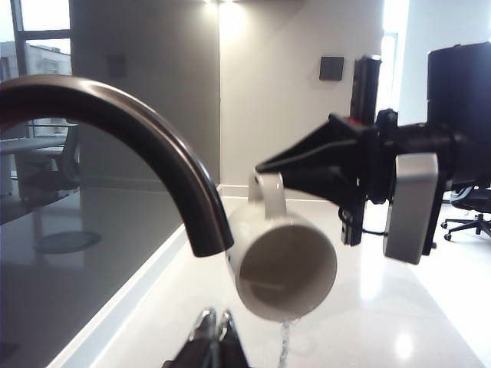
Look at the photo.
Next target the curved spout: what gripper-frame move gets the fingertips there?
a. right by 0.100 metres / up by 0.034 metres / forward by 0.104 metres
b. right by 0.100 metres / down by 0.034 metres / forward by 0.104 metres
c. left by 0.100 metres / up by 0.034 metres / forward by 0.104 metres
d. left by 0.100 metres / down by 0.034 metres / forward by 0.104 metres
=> c.
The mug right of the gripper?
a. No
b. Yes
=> b.
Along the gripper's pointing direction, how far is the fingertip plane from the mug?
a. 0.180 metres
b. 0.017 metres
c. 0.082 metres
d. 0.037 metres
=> a.
